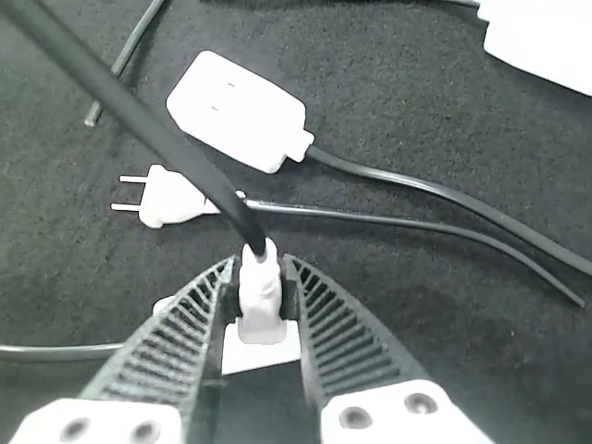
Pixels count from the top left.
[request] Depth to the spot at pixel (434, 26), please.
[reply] Estimated at 17.5 cm.
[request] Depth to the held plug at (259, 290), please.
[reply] Estimated at 11.6 cm.
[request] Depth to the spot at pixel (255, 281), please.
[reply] Estimated at 11.7 cm.
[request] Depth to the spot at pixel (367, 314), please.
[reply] Estimated at 10.2 cm.
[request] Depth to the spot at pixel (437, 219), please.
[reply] Estimated at 15.2 cm.
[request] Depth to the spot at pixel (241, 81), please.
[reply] Estimated at 15.8 cm.
